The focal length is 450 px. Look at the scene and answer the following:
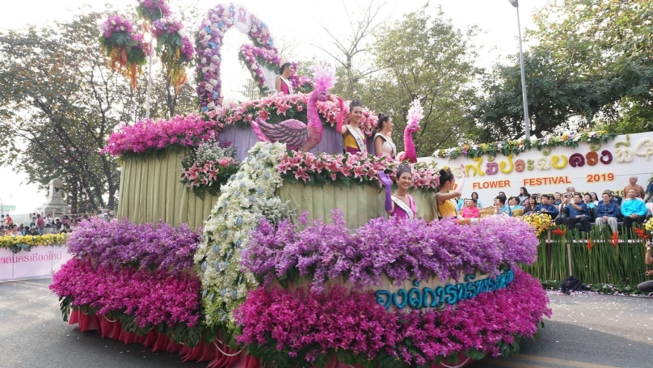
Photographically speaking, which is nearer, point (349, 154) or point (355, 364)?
point (355, 364)

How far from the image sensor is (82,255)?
6.64m

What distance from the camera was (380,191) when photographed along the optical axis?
4.98m

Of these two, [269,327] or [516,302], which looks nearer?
[269,327]

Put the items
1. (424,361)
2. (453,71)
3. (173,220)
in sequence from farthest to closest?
(453,71) → (173,220) → (424,361)

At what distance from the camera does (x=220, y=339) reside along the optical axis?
4605 millimetres

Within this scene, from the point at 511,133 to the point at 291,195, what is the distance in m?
21.1

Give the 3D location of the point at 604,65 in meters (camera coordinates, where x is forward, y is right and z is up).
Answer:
(21.17, 12.97, 5.53)

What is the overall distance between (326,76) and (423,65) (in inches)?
723

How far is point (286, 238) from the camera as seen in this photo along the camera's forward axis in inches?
160

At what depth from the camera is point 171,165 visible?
19.4ft

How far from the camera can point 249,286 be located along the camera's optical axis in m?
4.27

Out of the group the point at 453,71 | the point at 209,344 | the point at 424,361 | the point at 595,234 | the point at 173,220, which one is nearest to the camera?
the point at 424,361

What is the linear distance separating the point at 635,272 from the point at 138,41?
9.75m

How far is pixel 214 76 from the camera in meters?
7.06

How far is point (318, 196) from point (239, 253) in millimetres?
979

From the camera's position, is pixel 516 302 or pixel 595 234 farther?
pixel 595 234

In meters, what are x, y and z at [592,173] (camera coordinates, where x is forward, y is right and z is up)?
(11.81, 6.92, 0.27)

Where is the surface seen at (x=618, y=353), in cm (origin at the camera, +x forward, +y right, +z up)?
(491, 315, -182)

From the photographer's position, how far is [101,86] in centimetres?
2227

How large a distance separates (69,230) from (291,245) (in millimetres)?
18210

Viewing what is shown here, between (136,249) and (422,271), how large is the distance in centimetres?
358

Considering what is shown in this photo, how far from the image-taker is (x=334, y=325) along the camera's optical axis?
147 inches
